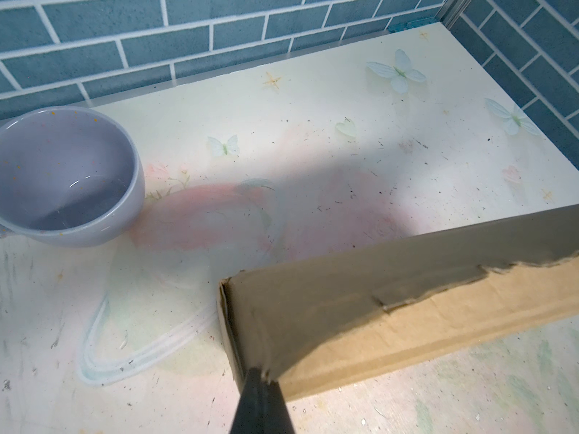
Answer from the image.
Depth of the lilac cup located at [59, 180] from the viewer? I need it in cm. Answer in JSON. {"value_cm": 23.2}
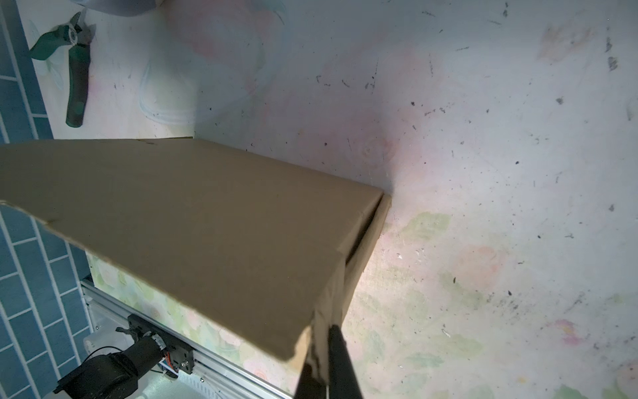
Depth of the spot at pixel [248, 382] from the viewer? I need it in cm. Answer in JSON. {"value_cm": 43.2}
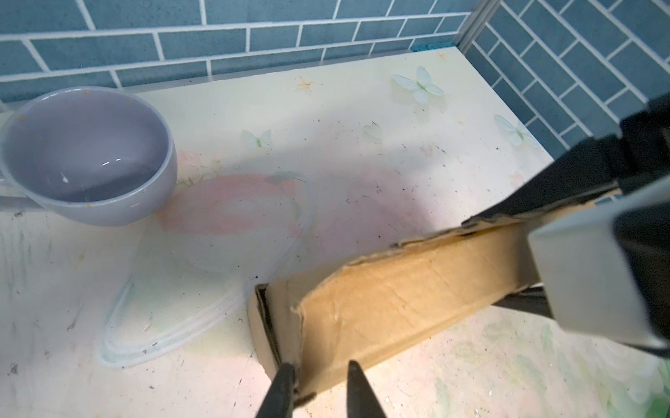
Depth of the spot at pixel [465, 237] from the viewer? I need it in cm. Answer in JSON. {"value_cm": 14.8}
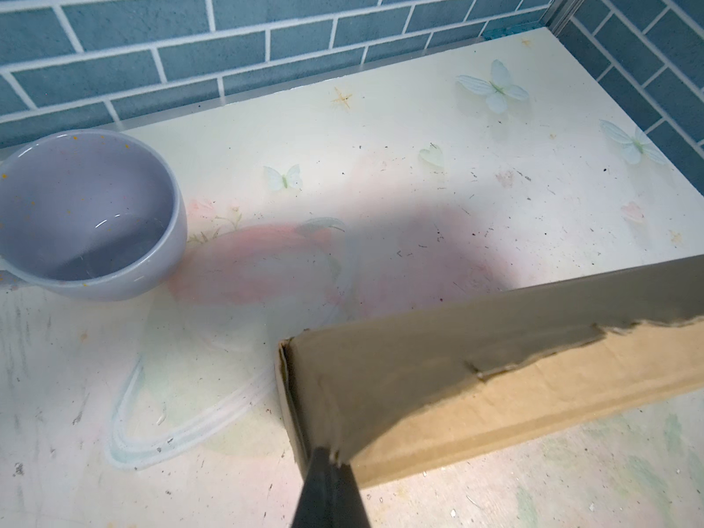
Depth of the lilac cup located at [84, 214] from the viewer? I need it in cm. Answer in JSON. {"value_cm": 24.3}
